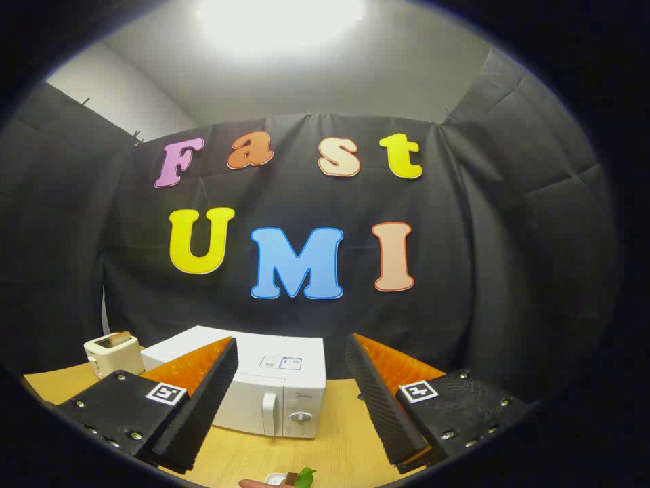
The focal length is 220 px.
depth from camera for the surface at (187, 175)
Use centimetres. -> 85.6 centimetres from the camera.
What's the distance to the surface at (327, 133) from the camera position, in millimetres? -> 905 millimetres.
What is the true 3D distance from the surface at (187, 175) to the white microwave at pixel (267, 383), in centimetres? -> About 102.1 centimetres.
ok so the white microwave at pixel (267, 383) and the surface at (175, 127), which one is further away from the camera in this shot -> The surface at (175, 127) is deeper.
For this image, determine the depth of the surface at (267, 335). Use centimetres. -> The depth is 57.2 centimetres.
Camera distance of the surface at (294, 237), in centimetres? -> About 80.1 centimetres from the camera.
